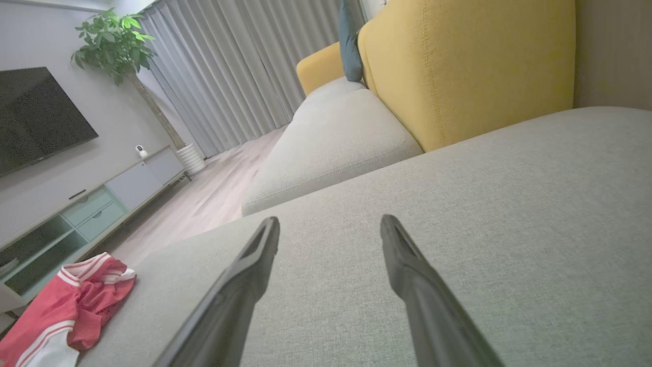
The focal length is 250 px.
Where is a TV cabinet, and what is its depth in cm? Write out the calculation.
Position in the image: (86, 209)
Endpoints: (66, 206), (97, 245)
Apparent size = sqrt((97 - 66)^2 + (245 - 206)^2) = 50 px
Actual size: about 36.1 cm
Distance = focal length * actual size / apparent size = 250 * 36.1 / 50 = 180.5 cm
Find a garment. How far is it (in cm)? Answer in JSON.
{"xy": [71, 306], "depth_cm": 38.6}
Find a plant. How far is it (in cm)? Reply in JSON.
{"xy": [112, 41], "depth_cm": 257.3}
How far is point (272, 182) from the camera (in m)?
0.76
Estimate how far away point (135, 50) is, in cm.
270.4
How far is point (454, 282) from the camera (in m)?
0.23
